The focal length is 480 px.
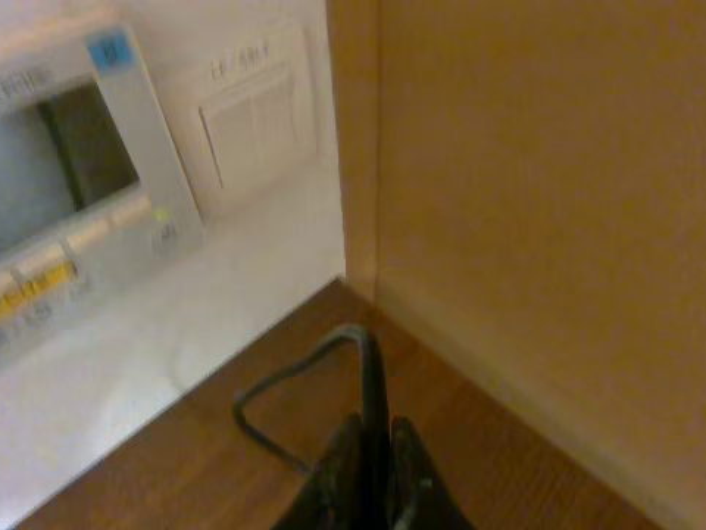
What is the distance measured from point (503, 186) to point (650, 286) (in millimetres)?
91

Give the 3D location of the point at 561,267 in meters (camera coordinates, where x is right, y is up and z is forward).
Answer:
(0.119, -0.001, 0.265)

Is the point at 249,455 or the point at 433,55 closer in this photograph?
the point at 433,55

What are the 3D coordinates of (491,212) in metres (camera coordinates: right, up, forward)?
(0.083, 0.031, 0.279)

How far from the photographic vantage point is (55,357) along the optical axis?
0.264m

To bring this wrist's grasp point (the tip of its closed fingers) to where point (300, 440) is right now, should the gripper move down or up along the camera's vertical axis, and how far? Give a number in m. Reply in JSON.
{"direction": "down", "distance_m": 0.093}

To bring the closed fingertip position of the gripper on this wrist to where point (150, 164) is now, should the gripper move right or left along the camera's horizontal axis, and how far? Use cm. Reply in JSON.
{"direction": "left", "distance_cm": 10.0}

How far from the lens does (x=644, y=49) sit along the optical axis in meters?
0.175

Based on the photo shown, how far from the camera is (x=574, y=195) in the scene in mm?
233

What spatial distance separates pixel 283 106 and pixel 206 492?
255mm

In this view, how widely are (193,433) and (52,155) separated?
228 millimetres

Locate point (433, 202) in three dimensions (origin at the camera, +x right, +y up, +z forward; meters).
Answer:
(0.054, 0.041, 0.313)

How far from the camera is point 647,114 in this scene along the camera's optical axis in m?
0.188

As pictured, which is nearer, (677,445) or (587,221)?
(587,221)

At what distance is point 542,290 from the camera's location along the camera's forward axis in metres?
0.285

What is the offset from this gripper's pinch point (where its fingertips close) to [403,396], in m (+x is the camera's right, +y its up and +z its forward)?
(0.034, -0.068, 0.275)

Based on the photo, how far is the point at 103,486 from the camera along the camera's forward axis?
0.330 m

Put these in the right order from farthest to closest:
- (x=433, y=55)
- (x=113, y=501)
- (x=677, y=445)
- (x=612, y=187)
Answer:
(x=113, y=501)
(x=677, y=445)
(x=433, y=55)
(x=612, y=187)

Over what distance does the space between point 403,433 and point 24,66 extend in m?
0.183

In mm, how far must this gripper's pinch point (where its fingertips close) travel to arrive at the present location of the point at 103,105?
179

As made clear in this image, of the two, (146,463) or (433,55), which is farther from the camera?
(146,463)

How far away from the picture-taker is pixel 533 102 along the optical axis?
0.222 meters

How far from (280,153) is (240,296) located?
0.112 metres

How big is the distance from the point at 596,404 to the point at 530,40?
0.230m

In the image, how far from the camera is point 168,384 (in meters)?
0.349

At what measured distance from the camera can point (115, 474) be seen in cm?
33.5

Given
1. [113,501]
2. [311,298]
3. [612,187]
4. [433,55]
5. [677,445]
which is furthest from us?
[311,298]
